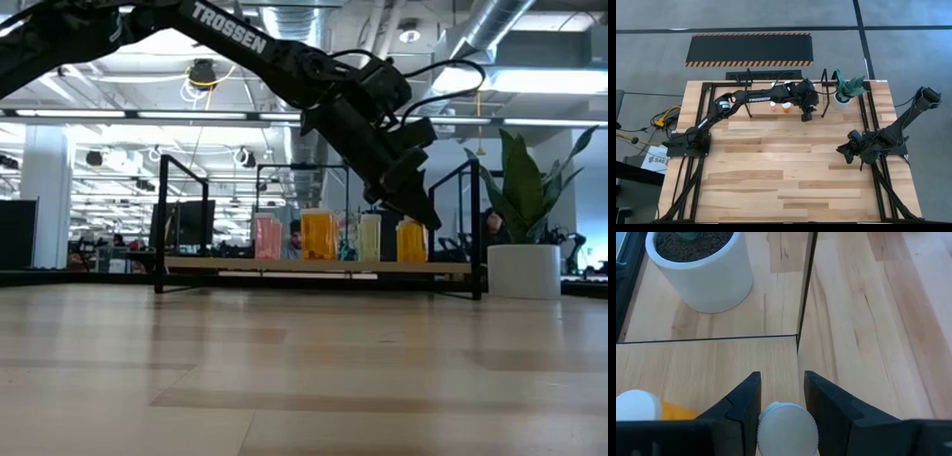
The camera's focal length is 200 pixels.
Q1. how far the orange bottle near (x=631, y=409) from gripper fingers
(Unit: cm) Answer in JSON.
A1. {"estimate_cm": 7.4}

